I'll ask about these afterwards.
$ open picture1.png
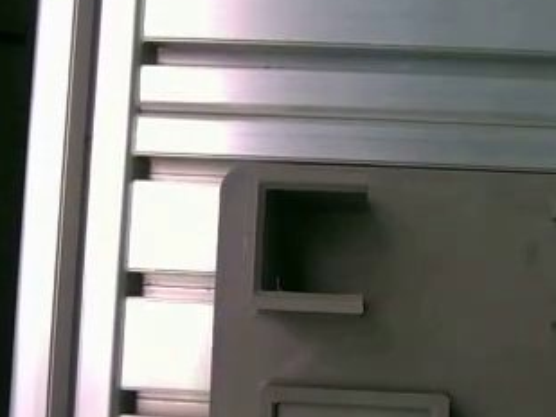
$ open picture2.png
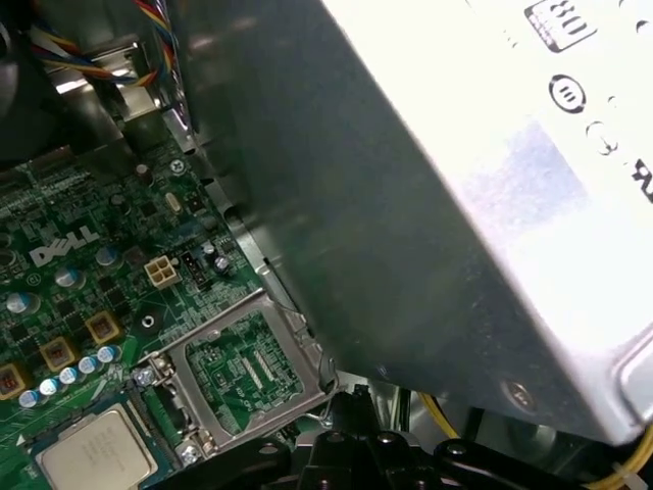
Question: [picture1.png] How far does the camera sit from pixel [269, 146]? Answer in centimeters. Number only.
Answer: 24

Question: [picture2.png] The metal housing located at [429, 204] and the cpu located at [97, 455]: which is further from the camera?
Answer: cpu

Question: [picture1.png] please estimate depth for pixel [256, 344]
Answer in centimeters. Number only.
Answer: 23

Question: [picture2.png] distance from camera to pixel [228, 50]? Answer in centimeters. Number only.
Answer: 10

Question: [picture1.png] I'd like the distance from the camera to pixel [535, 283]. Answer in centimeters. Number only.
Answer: 22

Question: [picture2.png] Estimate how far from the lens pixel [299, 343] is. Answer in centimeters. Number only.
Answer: 18

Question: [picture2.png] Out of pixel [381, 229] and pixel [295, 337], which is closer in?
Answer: pixel [381, 229]

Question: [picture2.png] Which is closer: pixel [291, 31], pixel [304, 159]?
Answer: pixel [291, 31]

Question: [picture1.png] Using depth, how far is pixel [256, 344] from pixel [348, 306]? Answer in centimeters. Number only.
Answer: 5

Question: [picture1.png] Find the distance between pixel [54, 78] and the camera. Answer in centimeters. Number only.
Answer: 25

